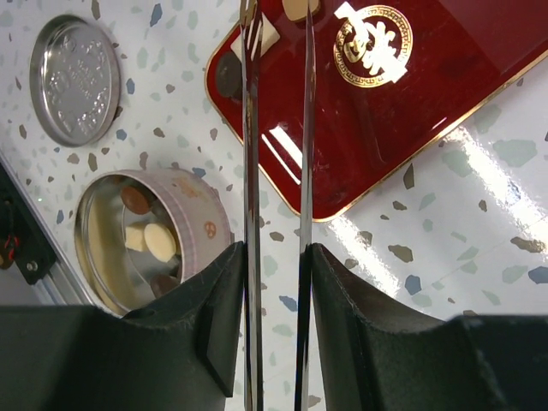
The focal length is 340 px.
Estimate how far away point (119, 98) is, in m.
0.35
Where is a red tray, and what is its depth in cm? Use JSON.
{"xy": [465, 49], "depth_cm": 21.7}
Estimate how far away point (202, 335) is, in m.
0.07
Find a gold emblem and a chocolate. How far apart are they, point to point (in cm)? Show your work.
Gold emblem: at (373, 43), depth: about 23.9 cm
Chocolate: at (229, 66), depth: about 27.0 cm
Offset in the image plane: about 10.8 cm
Depth offset = 27.0 - 23.9 = 3.1 cm
Total distance = sqrt(offset in the image plane^2 + depth offset^2) = sqrt(10.8^2 + 3.1^2) = 11.2 cm
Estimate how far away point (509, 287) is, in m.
0.23
